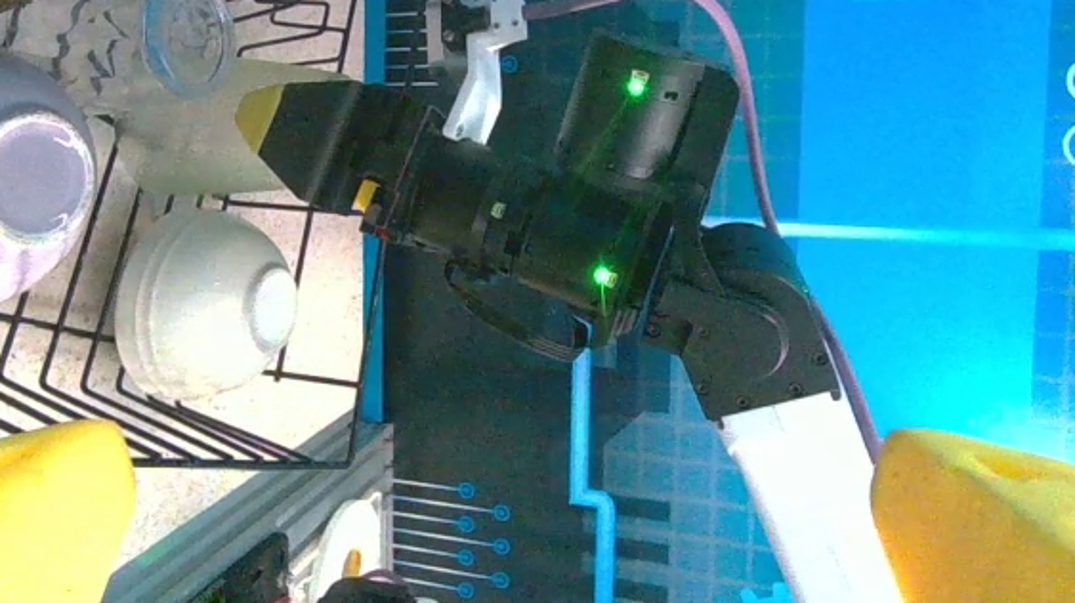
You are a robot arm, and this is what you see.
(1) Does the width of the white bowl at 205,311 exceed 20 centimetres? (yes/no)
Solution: no
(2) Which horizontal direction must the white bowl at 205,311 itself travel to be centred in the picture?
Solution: right
